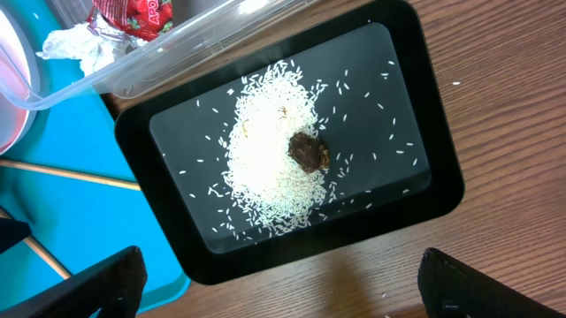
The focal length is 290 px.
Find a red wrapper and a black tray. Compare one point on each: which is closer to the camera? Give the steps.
Red wrapper: pixel (140, 17), depth ≈ 21.7 cm
Black tray: pixel (162, 127), depth ≈ 28.9 cm
Compare the depths: 21.7 < 28.9
Answer: red wrapper
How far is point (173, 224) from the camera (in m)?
0.288
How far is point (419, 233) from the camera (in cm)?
29.7
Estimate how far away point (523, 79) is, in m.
0.254
